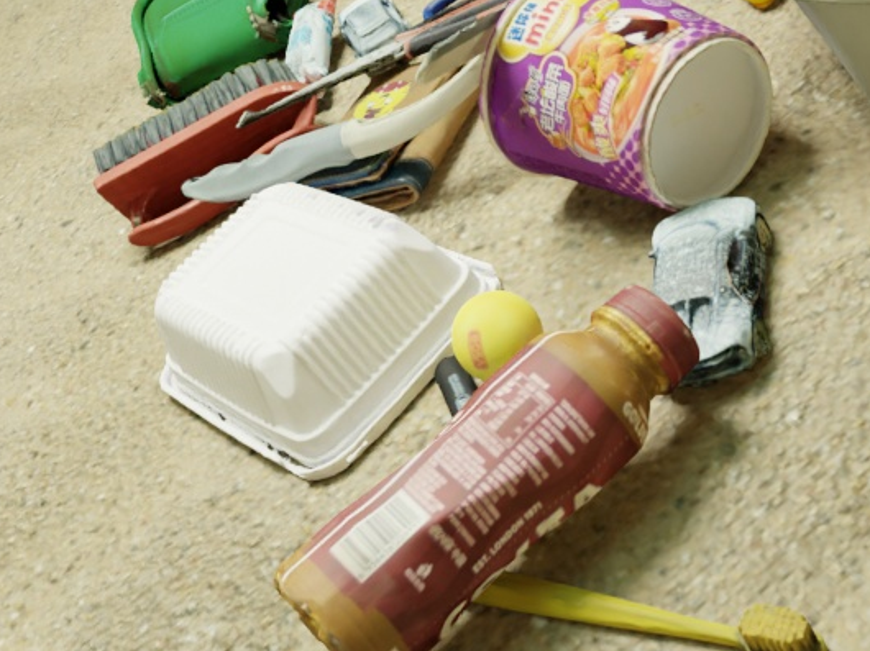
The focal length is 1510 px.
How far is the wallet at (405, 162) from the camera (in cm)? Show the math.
Opposite edges: (444, 76), (359, 201)
Physical size across the view ≈ 8.6 cm
Apparent size = √((444 - 359)² + (201 - 76)²) = 151 px
Distance from the camera = focal length · physical size / apparent size = 1510 · 8.6 / 151 = 86.0 cm
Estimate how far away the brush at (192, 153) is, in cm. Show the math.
Opposite edges: (114, 209), (318, 99)
Physical size across the view ≈ 14.4 cm
Apparent size = √((318 - 114)² + (209 - 99)²) = 232 px
Distance from the camera = focal length · physical size / apparent size = 1510 · 14.4 / 232 = 93.7 cm
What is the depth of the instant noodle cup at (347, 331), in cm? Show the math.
Opposite edges: (382, 209), (219, 430)
Physical size across the view ≈ 13.6 cm
Apparent size = √((382 - 219)² + (430 - 209)²) = 275 px
Distance from the camera = focal length · physical size / apparent size = 1510 · 13.6 / 275 = 74.7 cm
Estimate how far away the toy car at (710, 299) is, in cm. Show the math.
Opposite edges: (714, 198), (713, 382)
Physical size across the view ≈ 7.6 cm
Apparent size = √((714 - 713)² + (382 - 198)²) = 184 px
Distance from the camera = focal length · physical size / apparent size = 1510 · 7.6 / 184 = 62.4 cm
